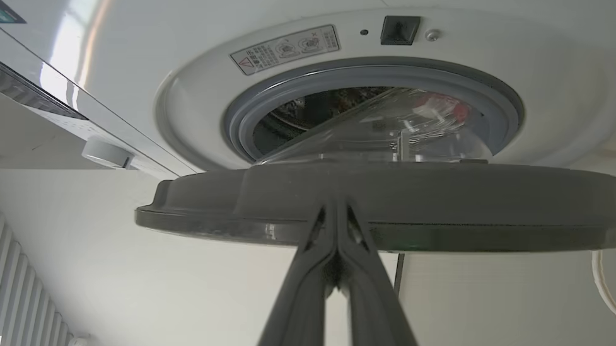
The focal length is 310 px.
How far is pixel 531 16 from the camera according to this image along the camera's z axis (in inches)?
5.69

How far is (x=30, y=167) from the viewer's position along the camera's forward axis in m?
1.216

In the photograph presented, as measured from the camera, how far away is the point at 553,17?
144 millimetres

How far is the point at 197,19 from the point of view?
15.9 cm

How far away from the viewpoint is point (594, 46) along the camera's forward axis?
162mm
